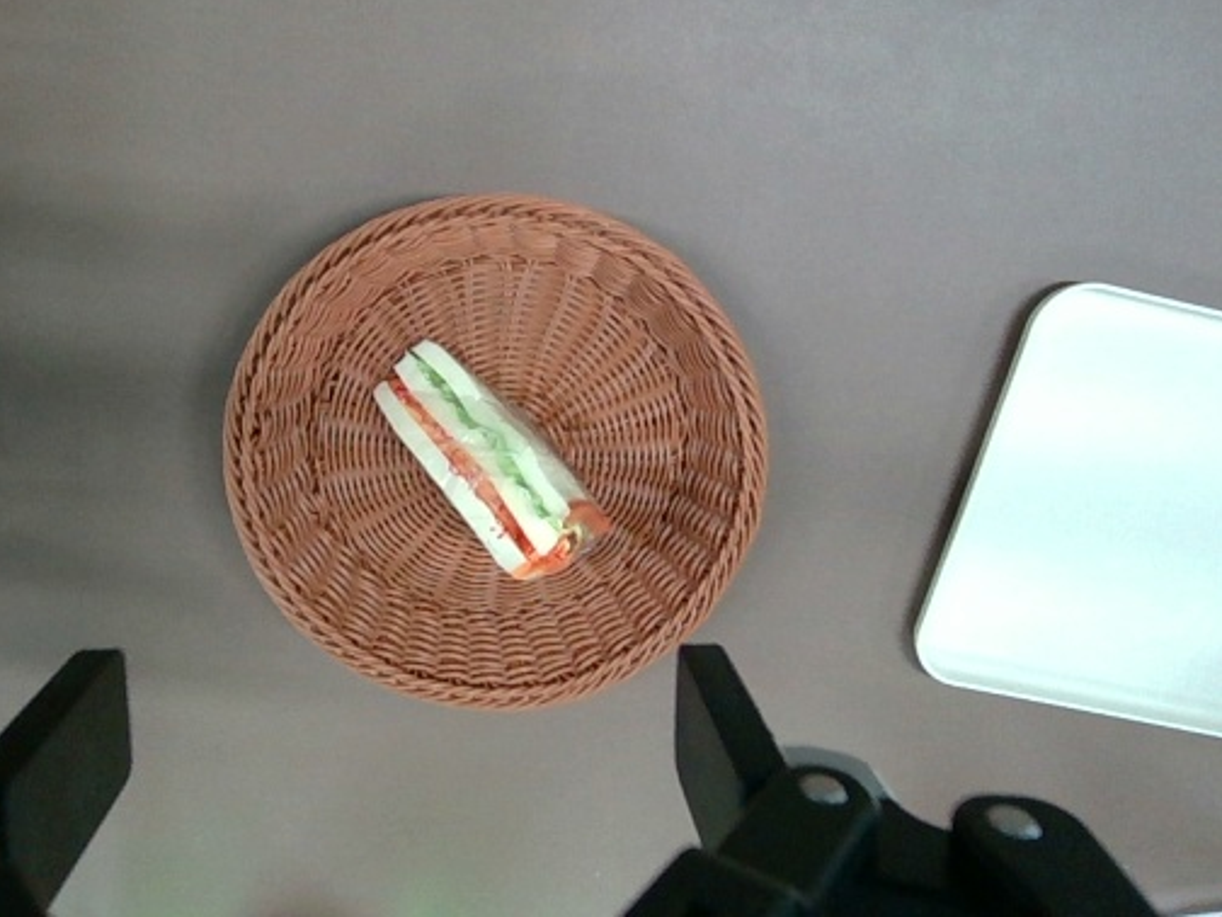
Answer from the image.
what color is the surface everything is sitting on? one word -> gray
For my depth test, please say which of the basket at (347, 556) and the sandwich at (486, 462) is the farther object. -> basket
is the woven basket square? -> no, it's round
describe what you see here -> a round brown woven basket sits on a plain gray surface with a wrapped sandwich inside it. a white tray with rounded corners is partly visible on the right. black gripper fingers show at the bottom of the view.
